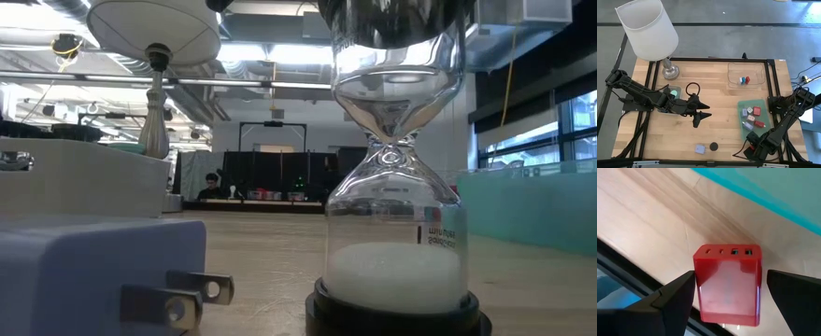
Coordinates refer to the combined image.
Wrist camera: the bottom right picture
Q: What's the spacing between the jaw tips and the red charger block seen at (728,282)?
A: My estimate: 1.1 cm.
